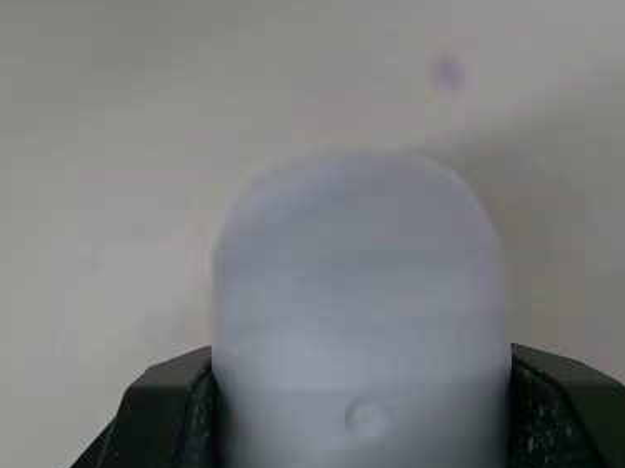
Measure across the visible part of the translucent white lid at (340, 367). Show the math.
Physical span ≈ 3.8 cm
Opposite edges: (214, 367), (509, 367)
Apparent span = 509 - 214 = 295 px
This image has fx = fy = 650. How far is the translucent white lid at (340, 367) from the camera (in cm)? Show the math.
Depth = focal length * physical span / apparent span = 650 * 3.8 / 295 = 8.4 cm
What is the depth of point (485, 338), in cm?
8.3
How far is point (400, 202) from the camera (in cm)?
8.6
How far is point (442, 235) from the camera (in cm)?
8.5
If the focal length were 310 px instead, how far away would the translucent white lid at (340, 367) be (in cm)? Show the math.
Depth = focal length * physical span / apparent span = 310 * 3.8 / 295 = 4.0 cm
